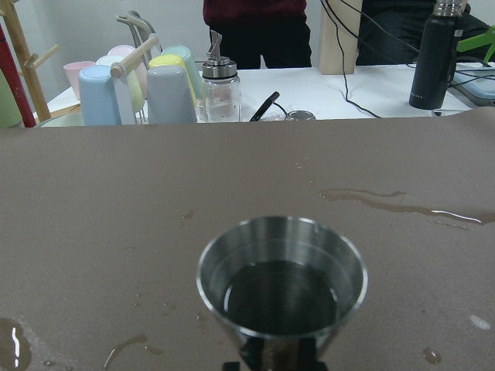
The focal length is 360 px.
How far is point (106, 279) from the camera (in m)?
0.256
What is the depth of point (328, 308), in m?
0.183
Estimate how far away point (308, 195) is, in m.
0.337
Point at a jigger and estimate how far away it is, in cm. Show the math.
Pixel: (281, 280)
Edge pixels: (243, 221), (327, 344)
Size in the image = sqrt((327 - 243)**2 + (344 - 221)**2) = 149 px
Physical size ~ 7.4 cm
Depth = focal length * physical size / size in the image = 360 * 7.4 / 149 = 17.9 cm
